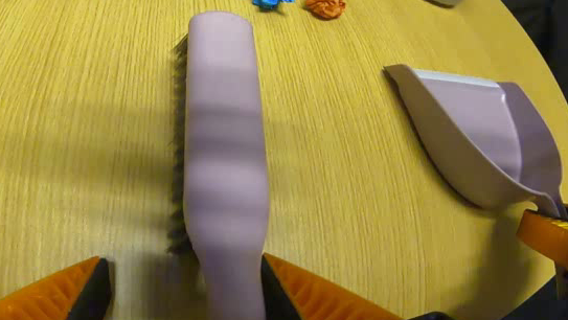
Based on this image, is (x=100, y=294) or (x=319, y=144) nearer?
(x=100, y=294)

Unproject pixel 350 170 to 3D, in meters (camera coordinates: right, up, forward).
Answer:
(0.042, -0.008, 0.207)

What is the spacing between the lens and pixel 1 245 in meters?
0.118

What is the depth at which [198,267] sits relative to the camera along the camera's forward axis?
6.13 inches

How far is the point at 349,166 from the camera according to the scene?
208 millimetres

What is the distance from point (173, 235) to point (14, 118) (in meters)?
0.119

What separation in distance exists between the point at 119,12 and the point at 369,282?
26.3cm

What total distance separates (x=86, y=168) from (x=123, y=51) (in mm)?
92

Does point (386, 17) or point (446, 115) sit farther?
point (386, 17)

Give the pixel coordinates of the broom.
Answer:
[223, 145]

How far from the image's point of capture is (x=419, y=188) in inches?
8.73

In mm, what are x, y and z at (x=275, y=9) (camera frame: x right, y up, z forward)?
(0, 136, 246)

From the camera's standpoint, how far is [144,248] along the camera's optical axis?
0.487 ft

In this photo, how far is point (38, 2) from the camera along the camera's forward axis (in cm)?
17.3

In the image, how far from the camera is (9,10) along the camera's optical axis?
0.162 metres

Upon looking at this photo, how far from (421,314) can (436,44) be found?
0.972 ft

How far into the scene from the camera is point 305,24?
0.820 ft

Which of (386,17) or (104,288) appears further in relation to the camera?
(386,17)
